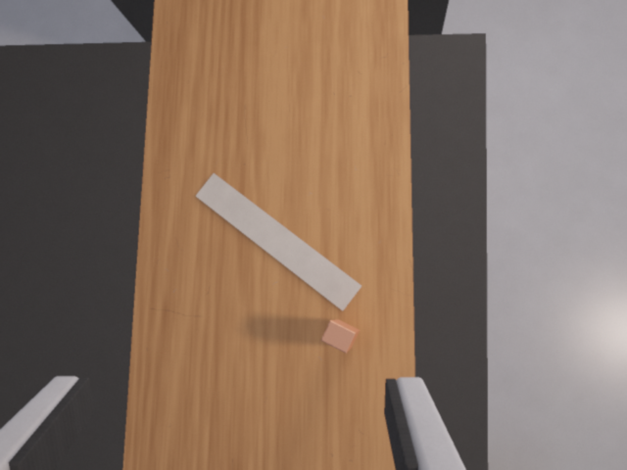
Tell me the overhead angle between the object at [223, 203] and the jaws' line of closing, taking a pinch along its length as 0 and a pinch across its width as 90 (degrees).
38
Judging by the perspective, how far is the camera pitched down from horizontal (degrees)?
78
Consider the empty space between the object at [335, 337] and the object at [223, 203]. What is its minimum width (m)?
0.01
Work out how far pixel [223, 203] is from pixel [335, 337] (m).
0.20
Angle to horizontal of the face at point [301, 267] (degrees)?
0
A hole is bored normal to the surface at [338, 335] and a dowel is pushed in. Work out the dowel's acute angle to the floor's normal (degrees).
0
